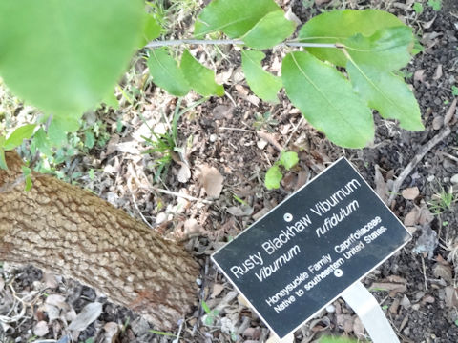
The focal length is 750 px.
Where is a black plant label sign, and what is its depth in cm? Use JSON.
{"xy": [311, 248], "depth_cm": 68.9}
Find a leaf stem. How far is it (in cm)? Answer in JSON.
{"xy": [233, 43], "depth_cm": 50.1}
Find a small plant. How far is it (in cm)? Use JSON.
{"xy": [277, 170], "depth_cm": 77.5}
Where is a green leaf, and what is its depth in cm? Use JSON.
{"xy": [343, 30], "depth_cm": 48.4}
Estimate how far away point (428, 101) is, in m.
0.744
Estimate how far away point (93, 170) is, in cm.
88.9
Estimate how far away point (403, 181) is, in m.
0.740
